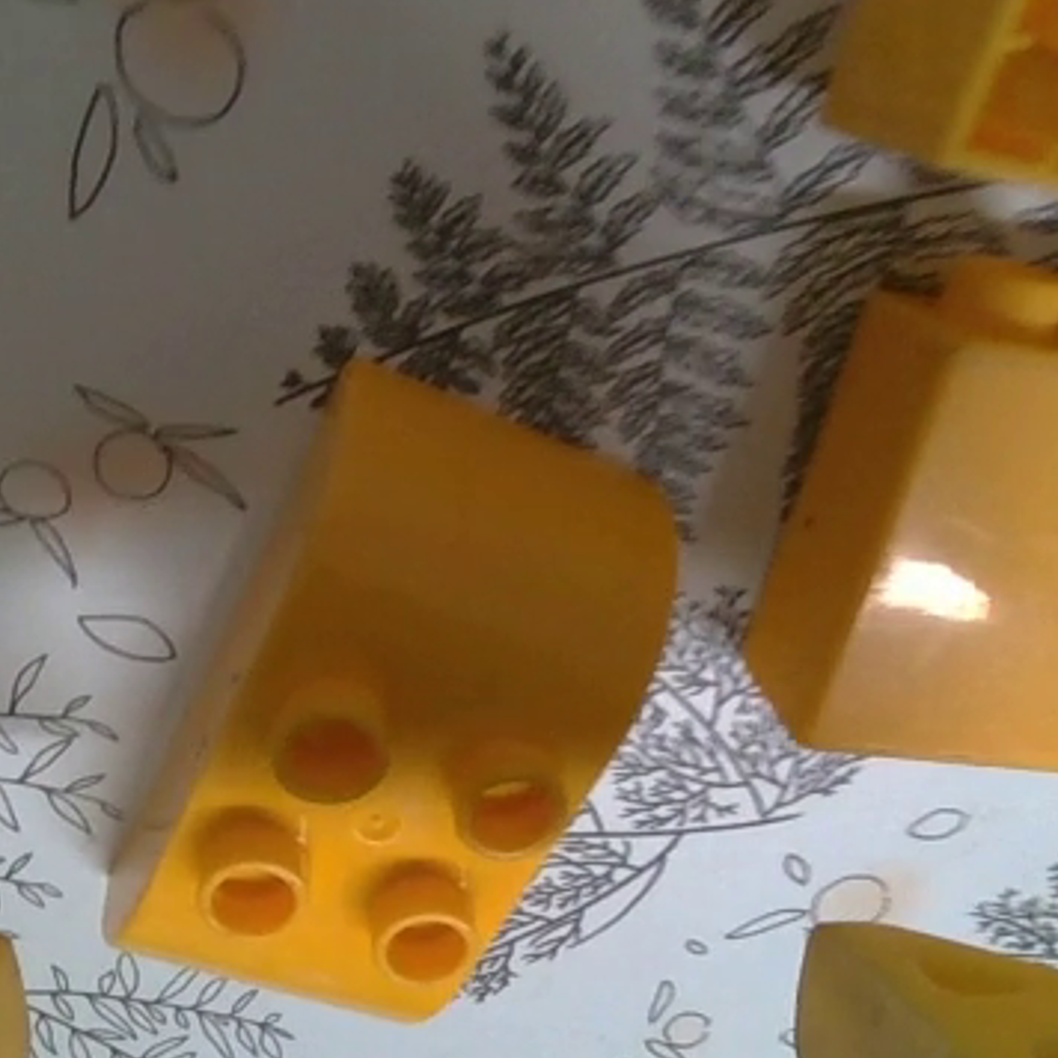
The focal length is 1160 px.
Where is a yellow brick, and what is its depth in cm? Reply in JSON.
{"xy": [429, 679], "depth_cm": 9.2}
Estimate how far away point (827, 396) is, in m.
0.105
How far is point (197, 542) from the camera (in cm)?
10.6
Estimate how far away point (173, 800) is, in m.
0.104
